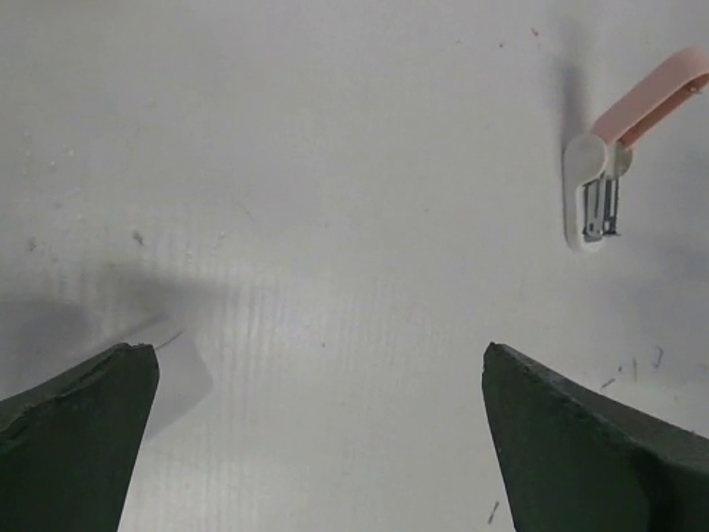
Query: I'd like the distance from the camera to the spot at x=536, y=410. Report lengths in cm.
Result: About 11.2 centimetres.
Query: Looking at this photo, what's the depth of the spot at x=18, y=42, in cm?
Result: About 17.7 centimetres.
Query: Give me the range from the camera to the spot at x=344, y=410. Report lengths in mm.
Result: It's 250 millimetres away.
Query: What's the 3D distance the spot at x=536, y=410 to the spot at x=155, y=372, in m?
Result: I'd say 0.099 metres.
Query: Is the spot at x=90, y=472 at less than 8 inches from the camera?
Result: Yes
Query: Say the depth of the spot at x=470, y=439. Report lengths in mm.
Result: Maybe 294 millimetres.
